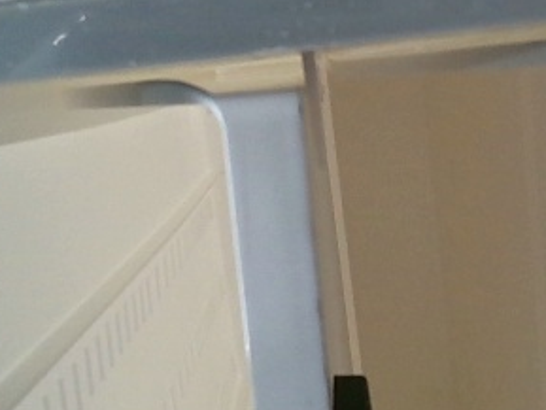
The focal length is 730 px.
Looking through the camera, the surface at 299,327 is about 112 mm away.
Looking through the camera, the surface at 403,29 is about 101 mm away.
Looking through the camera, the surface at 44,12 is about 103 mm away.
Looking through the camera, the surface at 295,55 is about 111 mm away.
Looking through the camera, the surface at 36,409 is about 174 mm away.
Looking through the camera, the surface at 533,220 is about 198 mm away.
